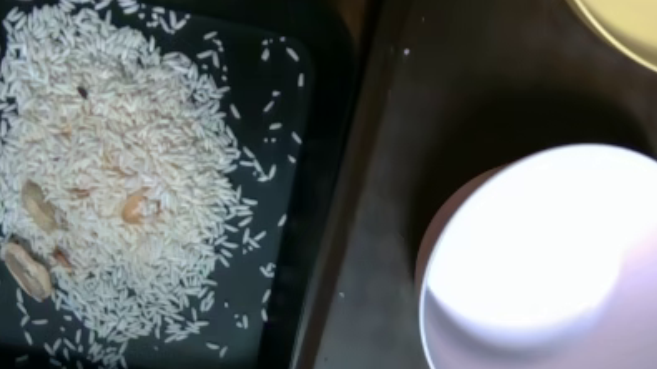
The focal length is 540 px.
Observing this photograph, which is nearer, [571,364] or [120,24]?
[120,24]

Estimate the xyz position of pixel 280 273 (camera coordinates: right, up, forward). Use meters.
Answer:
(-0.022, -0.040, 0.241)

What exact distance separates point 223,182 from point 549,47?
15.2 centimetres

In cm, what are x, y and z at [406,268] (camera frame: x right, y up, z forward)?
(3.6, -3.9, 24.9)

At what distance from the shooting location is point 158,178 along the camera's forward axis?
0.220 meters

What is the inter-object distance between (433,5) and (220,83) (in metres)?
0.095

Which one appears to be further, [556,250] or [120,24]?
[556,250]

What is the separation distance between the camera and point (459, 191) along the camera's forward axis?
0.793ft

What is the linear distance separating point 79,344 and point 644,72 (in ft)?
0.923

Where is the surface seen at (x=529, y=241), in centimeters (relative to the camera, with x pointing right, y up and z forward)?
(9.2, -2.7, 25.3)

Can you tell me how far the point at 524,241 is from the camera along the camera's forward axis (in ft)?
0.829

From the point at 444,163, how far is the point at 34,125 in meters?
0.174

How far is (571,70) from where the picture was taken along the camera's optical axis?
24.9 cm

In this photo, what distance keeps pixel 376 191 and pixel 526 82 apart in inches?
3.17

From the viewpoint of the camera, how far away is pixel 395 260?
0.248 metres

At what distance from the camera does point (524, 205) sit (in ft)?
0.816

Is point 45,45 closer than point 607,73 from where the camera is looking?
Yes

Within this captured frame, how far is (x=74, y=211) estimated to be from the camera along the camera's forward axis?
220mm

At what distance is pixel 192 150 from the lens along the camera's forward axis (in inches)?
8.80

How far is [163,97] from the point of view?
0.221m

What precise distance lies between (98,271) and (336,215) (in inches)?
4.25
